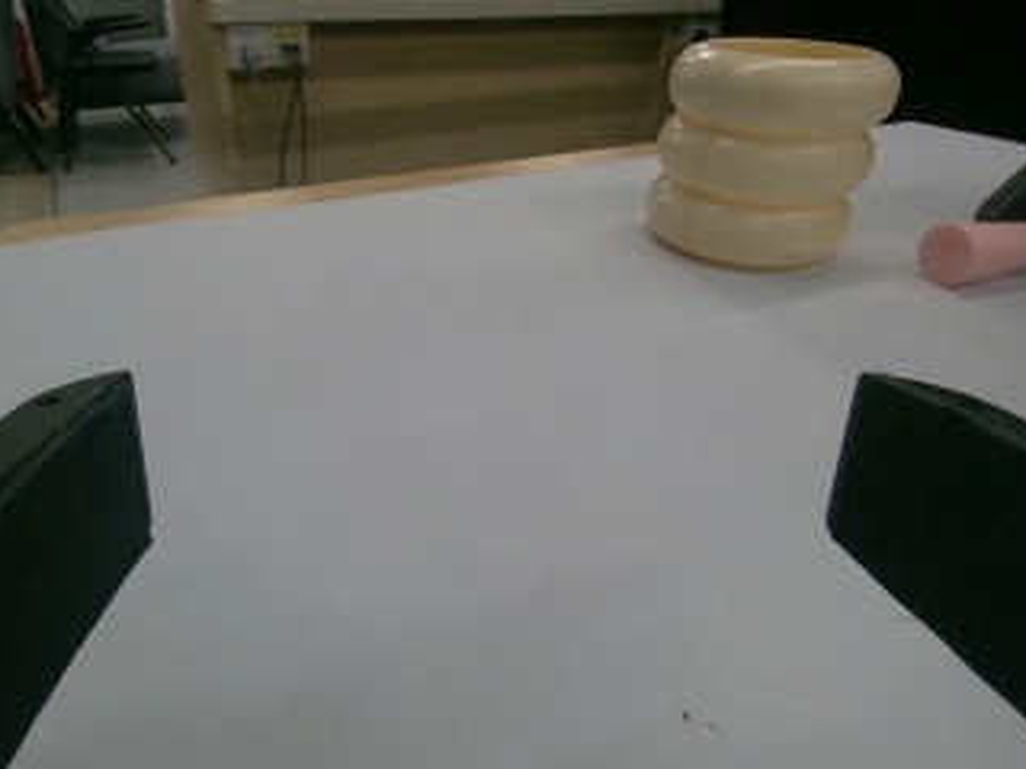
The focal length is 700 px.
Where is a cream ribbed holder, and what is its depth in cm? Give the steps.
Location: (771, 152)
Endpoints: (662, 134), (871, 168)
Size in the image = √((871 - 662)² + (168 - 134)²) = 212 px
True size ≈ 9.9 cm
Distance = focal length × true size / size in the image = 700 × 9.9 / 212 = 32.7 cm
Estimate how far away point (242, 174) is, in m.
1.559
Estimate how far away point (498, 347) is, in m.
0.288
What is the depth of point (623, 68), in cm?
171.9
